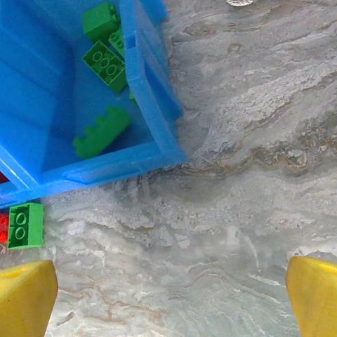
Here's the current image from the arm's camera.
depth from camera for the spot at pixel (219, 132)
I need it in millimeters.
Roughly 273 millimeters
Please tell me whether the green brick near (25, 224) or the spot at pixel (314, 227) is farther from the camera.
The green brick near (25, 224)
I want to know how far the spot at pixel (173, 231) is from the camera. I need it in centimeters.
Roughly 26.3 centimeters
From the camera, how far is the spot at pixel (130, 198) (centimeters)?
Roughly 28.9 centimeters
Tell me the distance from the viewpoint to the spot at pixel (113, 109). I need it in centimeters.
Roughly 29.0 centimeters
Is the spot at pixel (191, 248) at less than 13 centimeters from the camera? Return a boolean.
False
